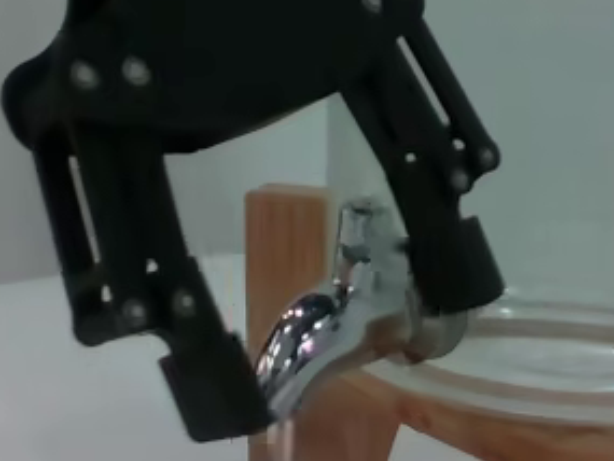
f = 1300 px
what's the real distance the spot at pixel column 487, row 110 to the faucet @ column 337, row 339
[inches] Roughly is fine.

3 in

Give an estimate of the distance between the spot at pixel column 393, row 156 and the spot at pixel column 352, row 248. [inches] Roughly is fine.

2 in

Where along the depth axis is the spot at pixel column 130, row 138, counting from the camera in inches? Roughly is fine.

10 in

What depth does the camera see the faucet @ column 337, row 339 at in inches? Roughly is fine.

14 in

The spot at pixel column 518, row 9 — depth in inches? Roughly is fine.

13 in

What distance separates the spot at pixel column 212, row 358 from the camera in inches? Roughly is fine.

11 in

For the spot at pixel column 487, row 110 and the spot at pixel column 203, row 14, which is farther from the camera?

the spot at pixel column 487, row 110

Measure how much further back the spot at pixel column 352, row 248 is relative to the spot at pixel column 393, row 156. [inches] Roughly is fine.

2 in

